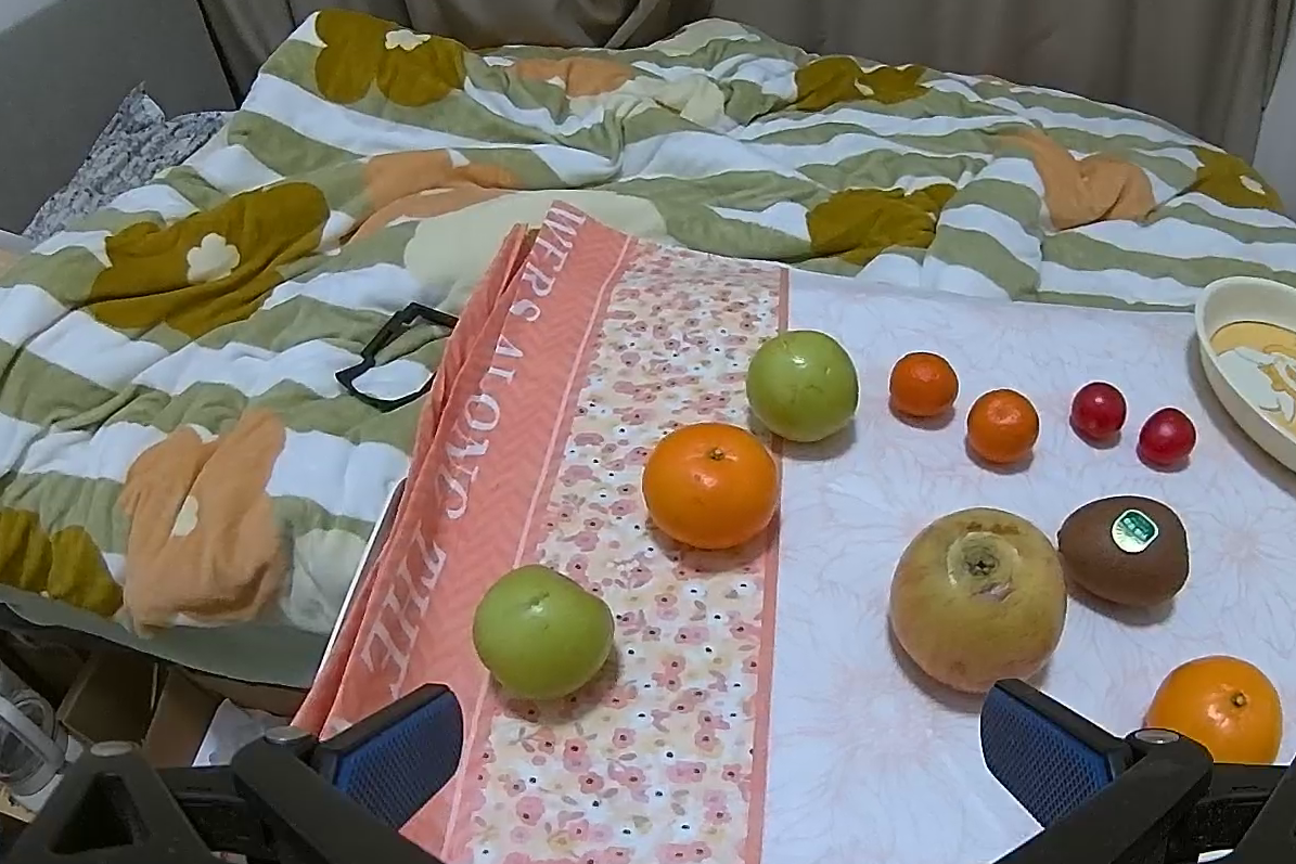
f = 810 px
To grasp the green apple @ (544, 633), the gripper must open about 5 cm.
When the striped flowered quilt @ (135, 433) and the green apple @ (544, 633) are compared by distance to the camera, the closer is the green apple.
